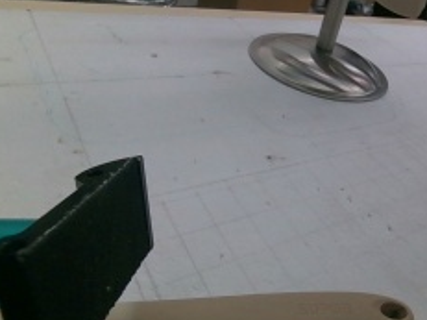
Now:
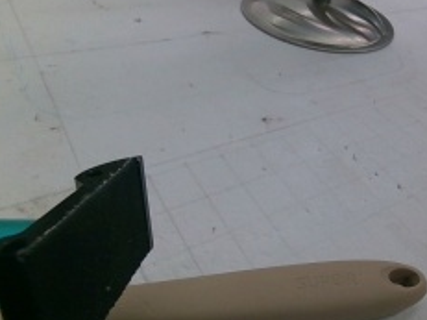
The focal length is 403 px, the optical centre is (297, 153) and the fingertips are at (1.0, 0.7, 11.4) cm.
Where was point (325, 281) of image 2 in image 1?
[324, 309]
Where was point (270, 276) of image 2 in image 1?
[275, 301]
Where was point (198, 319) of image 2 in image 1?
out of view
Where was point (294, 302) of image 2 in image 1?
out of view
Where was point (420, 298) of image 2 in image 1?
out of view
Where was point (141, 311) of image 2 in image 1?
out of view
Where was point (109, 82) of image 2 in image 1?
[128, 112]
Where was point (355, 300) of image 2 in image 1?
out of view
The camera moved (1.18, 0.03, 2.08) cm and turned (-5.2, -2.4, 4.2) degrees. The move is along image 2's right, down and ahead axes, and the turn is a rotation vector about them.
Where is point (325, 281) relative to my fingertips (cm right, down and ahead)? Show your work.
In image 1: (324, 309)
Lens distortion: small
With the camera's turn undone = (324, 309) rotated by (5.2, 2.4, -4.2) degrees = (350, 266)
Shift in x = 350 - 325 = 25 px
Pixels from centre = 350 - 297 = 53 px
Depth = (focal length × move right - pixels from centre × move ahead) / shift = (403 × 1.18 - 53 × 2.08) / 25 = (475.54 - 110.24) / 25 = 365.3 / 25 = 14.6 cm
Right of the camera = (x - centre x) × depth / focal length = (325 - 297) × 14.6 / 403 = 1.0 cm
Down from the camera = (y - centre y) × depth / focal length = (281 - 153) × 14.6 / 403 = 4.6 cm
From the fingertips = (right, down, depth) - fingertips = (1.0, 4.6, 14.6) - (1.0, 0.7, 11.4) = (0.0, 3.9, 3.2) cm
Between the fingers? no
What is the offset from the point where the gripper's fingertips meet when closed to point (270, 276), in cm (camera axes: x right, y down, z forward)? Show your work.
In image 1: (275, 301)
Lens distortion: small
With the camera's turn undone = (275, 301) rotated by (5.2, 2.4, -4.2) degrees = (302, 261)
Shift in x = 302 - 270 = 32 px
Pixels from centre = 302 - 297 = 5 px
Depth = (focal length × move right - pixels from centre × move ahead) / shift = (403 × 1.18 - 5 × 2.08) / 32 = (475.54 - 10.4) / 32 = 465.14 / 32 = 14.5 cm
Right of the camera = (x - centre x) × depth / focal length = (270 - 297) × 14.5 / 403 = -1.0 cm
Down from the camera = (y - centre y) × depth / focal length = (276 - 153) × 14.5 / 403 = 4.4 cm
From the fingertips = (right, down, depth) - fingertips = (-1.0, 4.4, 14.5) - (1.0, 0.7, 11.4) = (-2.0, 3.7, 3.1) cm
Between the fingers? no
